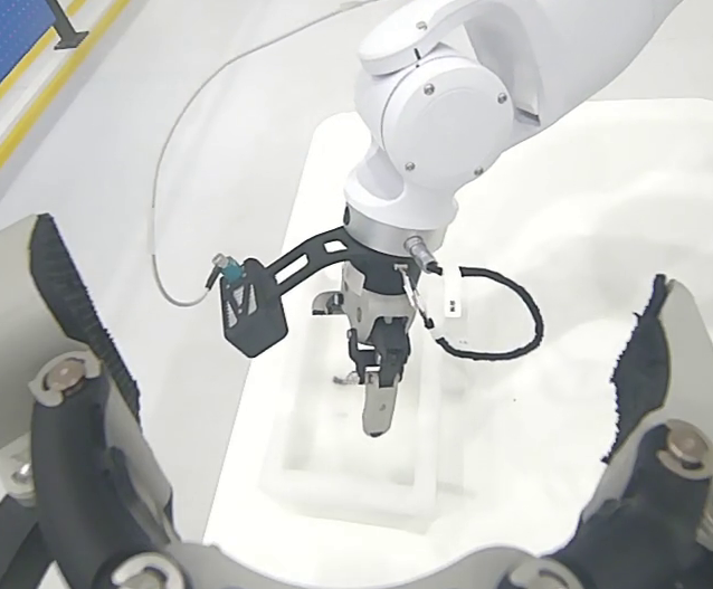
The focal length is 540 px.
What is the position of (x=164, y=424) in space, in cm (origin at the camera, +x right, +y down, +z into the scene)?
(-44.9, 30.3, 127.3)

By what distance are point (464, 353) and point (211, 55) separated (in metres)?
2.107

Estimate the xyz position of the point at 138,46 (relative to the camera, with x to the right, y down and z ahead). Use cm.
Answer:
(-102.9, -116.2, 238.0)

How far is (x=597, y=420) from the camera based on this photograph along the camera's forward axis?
1.716 ft

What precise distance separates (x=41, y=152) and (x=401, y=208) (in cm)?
217.3

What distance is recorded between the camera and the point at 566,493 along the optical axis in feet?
1.623

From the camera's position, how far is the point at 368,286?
1.254 ft

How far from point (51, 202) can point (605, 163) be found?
1817 millimetres

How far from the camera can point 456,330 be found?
60.2cm

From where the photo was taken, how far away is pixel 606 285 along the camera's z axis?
0.598m

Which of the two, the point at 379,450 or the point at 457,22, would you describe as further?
the point at 379,450

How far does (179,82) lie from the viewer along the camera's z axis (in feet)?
6.997

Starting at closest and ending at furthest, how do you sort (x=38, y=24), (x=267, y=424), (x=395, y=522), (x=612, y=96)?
(x=395, y=522), (x=267, y=424), (x=612, y=96), (x=38, y=24)

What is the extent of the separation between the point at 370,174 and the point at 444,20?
10.2 cm

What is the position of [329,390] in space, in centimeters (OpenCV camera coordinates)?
(-2.9, 10.0, 57.1)

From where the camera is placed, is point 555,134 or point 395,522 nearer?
point 395,522

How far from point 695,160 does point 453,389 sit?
0.445m

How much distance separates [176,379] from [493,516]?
1.015m

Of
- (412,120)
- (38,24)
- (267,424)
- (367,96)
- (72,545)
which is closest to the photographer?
(72,545)

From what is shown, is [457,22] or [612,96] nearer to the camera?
[457,22]

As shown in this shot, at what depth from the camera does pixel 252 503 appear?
1.749 feet

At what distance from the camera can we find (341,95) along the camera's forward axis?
1883 millimetres

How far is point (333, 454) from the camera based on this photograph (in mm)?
540
